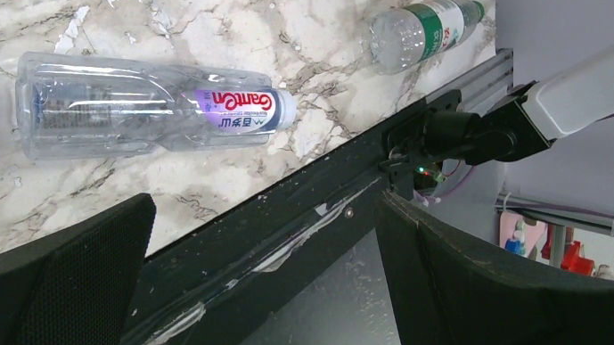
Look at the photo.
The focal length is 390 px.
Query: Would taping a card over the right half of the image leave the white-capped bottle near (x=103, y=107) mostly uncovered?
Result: Yes
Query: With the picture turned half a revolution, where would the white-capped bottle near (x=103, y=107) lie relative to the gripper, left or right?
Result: Right
